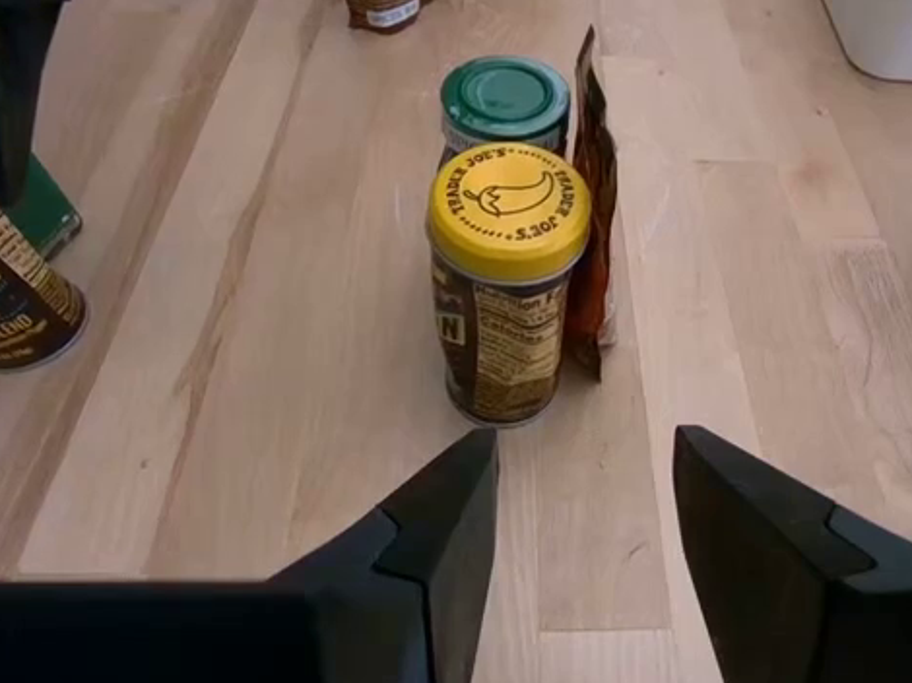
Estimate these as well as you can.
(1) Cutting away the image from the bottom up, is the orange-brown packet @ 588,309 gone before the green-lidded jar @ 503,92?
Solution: yes
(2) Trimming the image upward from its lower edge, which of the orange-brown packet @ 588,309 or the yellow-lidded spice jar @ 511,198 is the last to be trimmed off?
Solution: the yellow-lidded spice jar
